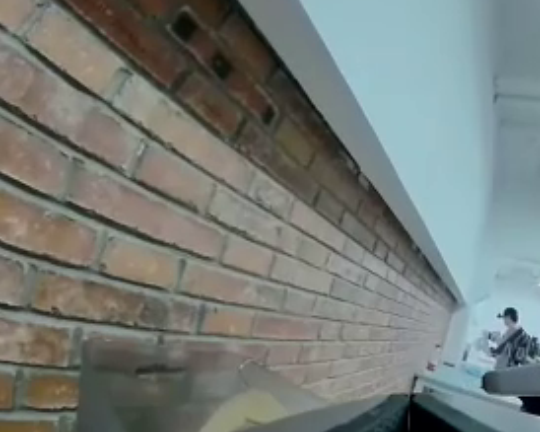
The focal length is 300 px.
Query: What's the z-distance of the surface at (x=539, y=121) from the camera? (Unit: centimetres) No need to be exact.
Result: About 180 cm from the camera.
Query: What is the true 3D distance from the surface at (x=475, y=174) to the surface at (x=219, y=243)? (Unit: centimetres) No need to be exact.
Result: Just about 164 cm.
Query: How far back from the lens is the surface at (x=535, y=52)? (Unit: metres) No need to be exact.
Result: The camera is 1.40 m from the surface at (x=535, y=52).
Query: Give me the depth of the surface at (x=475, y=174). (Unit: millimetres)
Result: Estimated at 1480 mm.
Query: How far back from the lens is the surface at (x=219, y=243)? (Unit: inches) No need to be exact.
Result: Approximately 20 in.
